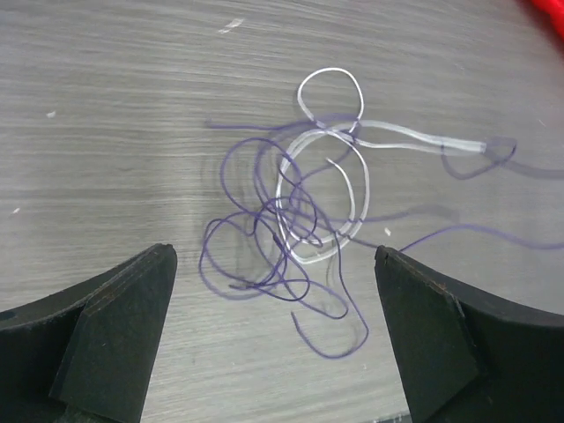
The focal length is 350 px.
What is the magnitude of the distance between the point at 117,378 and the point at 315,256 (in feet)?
0.779

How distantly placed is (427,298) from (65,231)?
25.3 cm

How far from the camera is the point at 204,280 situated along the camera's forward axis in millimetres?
286

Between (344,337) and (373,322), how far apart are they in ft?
0.114

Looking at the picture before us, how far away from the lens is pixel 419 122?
0.362 meters

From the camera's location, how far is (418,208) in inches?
14.21

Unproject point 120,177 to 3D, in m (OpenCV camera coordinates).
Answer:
(-0.125, -0.028, 0.265)

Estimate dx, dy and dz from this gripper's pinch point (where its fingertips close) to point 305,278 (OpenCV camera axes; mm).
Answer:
(24, 41, 168)

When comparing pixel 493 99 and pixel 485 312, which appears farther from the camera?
pixel 493 99

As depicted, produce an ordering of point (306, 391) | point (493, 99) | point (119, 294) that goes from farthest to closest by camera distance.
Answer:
point (493, 99)
point (306, 391)
point (119, 294)

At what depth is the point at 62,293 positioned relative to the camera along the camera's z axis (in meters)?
0.090

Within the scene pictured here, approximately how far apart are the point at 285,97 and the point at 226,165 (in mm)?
83

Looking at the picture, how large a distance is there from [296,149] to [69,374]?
0.868ft

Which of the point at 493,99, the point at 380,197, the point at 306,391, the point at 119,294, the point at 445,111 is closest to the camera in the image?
the point at 119,294

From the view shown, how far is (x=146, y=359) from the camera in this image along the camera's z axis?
117 millimetres

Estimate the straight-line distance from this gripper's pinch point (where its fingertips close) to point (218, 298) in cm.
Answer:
15.9

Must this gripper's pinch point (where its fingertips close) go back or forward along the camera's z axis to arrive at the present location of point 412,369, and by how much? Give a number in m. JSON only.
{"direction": "back", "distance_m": 0.040}

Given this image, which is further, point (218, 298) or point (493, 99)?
point (493, 99)

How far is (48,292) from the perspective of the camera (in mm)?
248

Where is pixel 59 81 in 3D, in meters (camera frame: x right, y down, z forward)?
(-0.164, -0.097, 0.251)

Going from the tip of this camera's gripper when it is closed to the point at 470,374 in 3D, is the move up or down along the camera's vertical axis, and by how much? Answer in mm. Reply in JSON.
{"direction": "down", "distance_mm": 18}

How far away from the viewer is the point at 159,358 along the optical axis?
0.898 ft

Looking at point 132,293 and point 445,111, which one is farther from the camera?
point 445,111

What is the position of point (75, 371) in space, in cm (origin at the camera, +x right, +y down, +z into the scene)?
(-4.6, 3.5, 7.6)

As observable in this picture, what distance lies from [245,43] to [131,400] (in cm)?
28.2

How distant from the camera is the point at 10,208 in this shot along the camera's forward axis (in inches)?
9.46

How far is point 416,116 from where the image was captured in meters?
0.361
